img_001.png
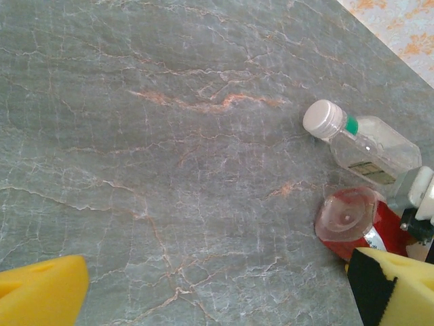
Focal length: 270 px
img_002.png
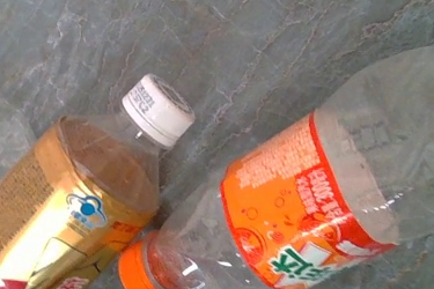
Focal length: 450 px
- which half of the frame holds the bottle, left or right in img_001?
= right
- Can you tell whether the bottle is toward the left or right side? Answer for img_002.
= right
